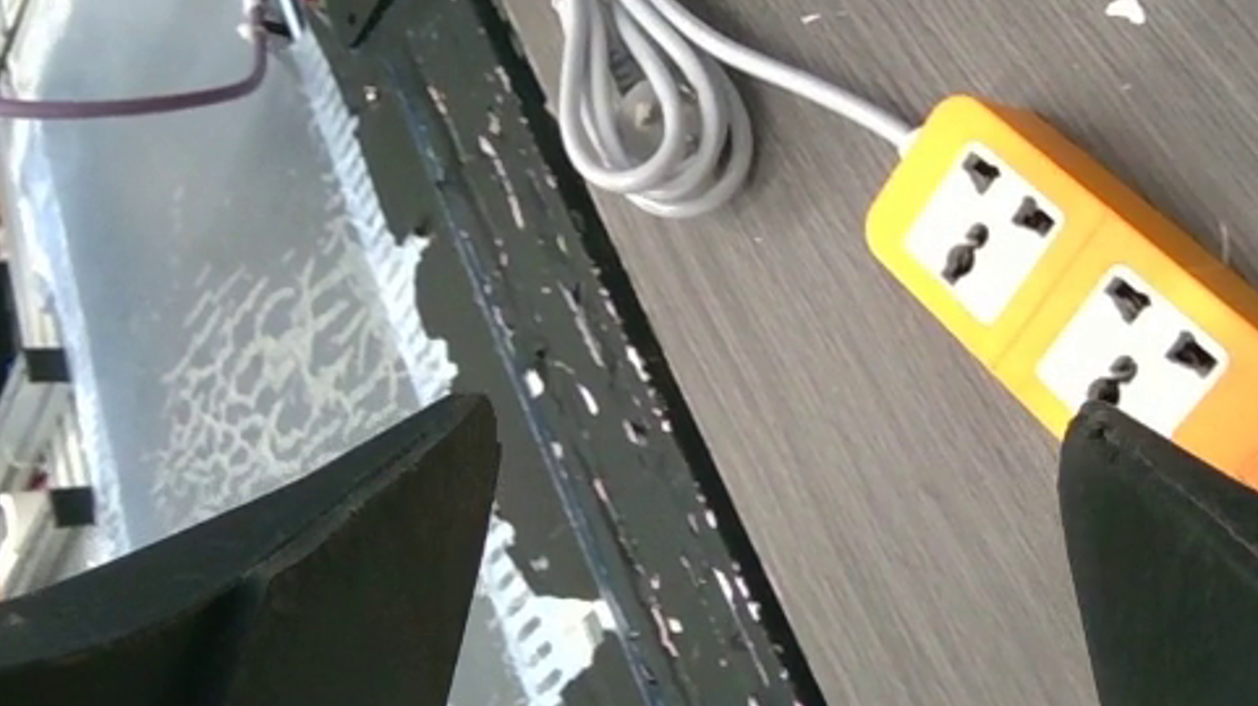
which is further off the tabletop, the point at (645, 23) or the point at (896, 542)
the point at (645, 23)

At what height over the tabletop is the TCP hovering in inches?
6.1 inches

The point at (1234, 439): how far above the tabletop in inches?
1.2 inches

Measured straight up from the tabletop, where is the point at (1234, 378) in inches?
1.2 inches

